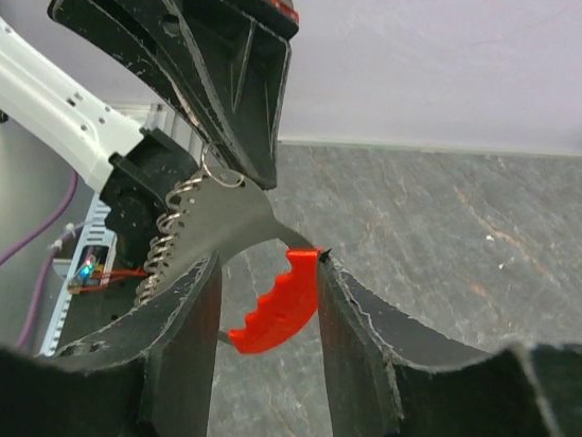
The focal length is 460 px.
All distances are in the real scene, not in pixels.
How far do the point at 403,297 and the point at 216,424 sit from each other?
243mm

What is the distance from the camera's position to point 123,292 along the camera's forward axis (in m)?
0.470

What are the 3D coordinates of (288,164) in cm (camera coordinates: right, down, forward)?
(-0.4, -7.7, 66.2)

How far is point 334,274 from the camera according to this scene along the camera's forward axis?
0.396ft

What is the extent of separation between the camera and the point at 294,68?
2.309 ft

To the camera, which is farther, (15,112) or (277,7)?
(15,112)

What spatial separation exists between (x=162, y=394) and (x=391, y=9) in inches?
26.90

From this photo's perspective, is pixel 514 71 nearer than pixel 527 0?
No

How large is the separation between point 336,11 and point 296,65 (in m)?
0.099

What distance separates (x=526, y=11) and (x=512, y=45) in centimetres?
5.1

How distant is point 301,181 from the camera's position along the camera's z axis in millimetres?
637

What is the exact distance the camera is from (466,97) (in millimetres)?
759

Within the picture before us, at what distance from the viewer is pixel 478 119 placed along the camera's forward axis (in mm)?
793

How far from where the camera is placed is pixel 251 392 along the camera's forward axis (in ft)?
1.379

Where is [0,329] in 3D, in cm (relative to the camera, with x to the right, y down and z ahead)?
(-27.8, 10.6, 42.7)

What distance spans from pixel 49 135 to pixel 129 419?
41.1 centimetres

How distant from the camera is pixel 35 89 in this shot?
38.3 centimetres

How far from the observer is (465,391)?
43 mm

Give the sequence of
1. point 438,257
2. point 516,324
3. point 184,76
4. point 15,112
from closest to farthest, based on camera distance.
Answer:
1. point 184,76
2. point 15,112
3. point 516,324
4. point 438,257

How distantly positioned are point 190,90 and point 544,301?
505mm

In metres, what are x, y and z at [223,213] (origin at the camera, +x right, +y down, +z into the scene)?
(-0.031, -0.002, 0.207)

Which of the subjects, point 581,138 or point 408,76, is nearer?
point 408,76

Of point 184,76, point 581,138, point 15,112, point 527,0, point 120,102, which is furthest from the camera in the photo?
point 581,138
